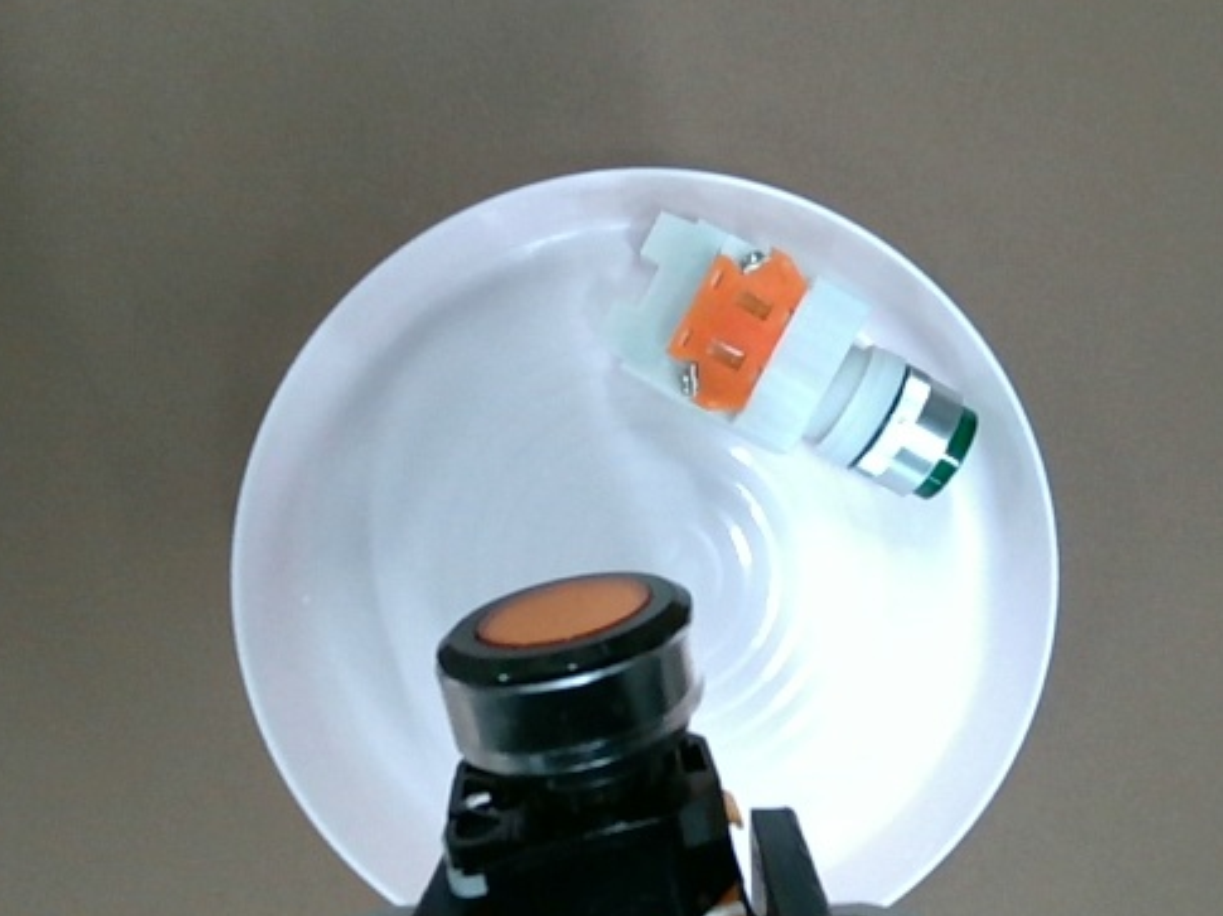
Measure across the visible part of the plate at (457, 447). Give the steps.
Physical size ≈ 18.2 cm
Opposite edges: (235, 533), (1055, 537)
Size in pixels = sqrt((1055 - 235)^2 + (537 - 533)^2) = 820 px
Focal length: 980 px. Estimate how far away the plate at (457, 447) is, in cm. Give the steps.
Distance from the camera = focal length * physical size / size in pixels = 980 * 18.2 / 820 = 21.8 cm
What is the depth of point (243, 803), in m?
0.23
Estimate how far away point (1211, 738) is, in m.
0.25
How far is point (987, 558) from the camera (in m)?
0.23
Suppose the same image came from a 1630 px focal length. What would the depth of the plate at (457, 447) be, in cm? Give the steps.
Distance from the camera = focal length * physical size / size in pixels = 1630 * 18.2 / 820 = 36.2 cm
